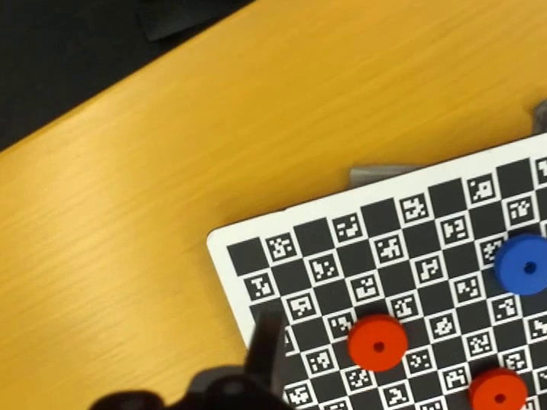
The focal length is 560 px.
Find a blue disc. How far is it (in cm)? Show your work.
Pixel: (528, 261)
Edges: (526, 234), (526, 294)
Size in the image = 294 - 234 = 60 px
True size ~ 3.7 cm
Depth = focal length * true size / size in the image = 560 * 3.7 / 60 = 34.5 cm
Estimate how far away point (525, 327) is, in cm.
35.4
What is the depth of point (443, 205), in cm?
32.3
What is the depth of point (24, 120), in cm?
131.1
